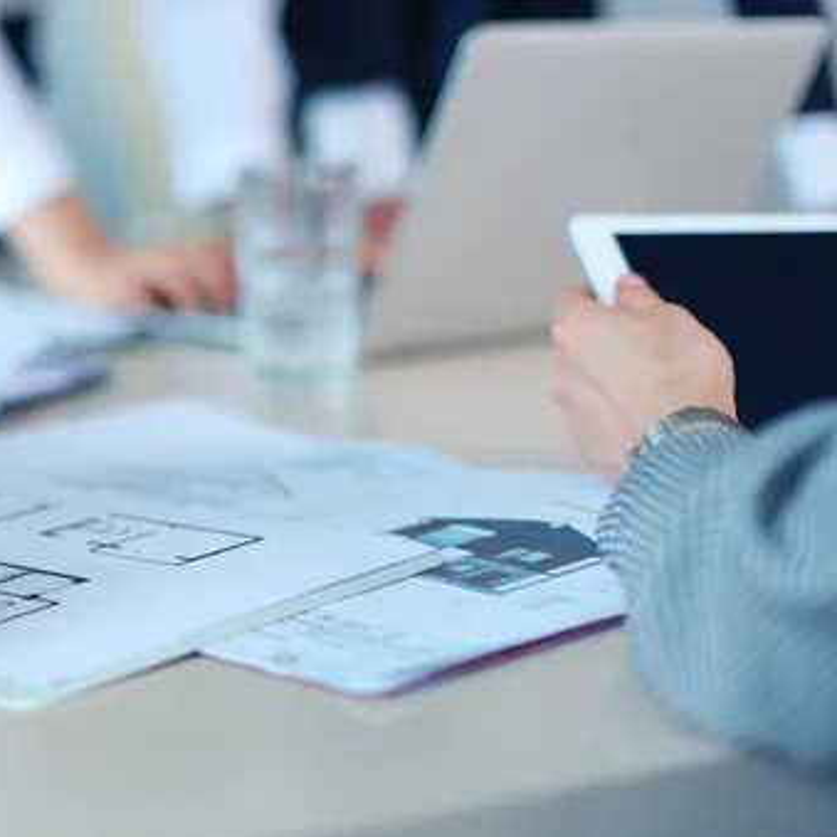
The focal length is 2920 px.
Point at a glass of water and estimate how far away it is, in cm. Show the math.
Location: (299, 272)
Edges: (297, 164), (302, 381)
Apparent size = √((302 − 297)² + (381 − 164)²) = 217 px
Physical size ≈ 11.7 cm
Depth = focal length × physical size / apparent size = 2920 × 11.7 / 217 = 157.4 cm
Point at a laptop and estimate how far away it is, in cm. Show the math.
Location: (578, 156)
Edges: (371, 304), (816, 18)
Apparent size = √((816 − 371)² + (304 − 18)²) = 529 px
Physical size ≈ 28.2 cm
Depth = focal length × physical size / apparent size = 2920 × 28.2 / 529 = 155.7 cm
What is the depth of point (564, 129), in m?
1.533
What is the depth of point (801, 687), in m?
0.930
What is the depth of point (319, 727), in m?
0.962
